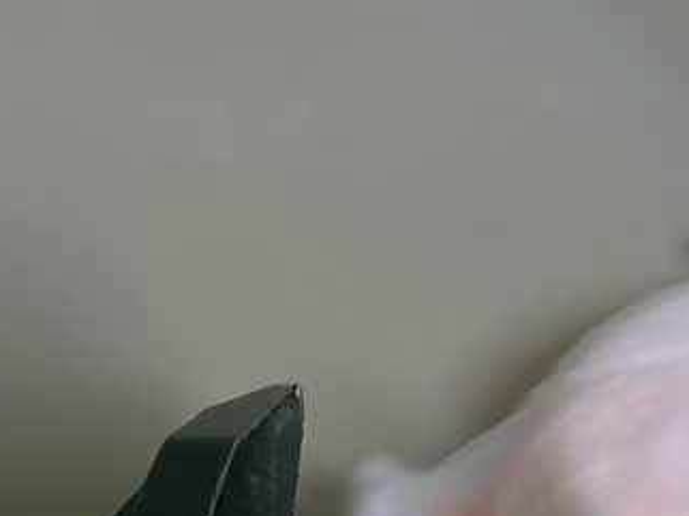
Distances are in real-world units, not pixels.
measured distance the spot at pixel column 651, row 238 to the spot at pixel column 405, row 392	14.0 centimetres
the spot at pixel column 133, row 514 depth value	7.0 centimetres
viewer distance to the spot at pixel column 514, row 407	19.0 centimetres
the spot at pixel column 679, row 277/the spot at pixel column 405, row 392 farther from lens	the spot at pixel column 679, row 277
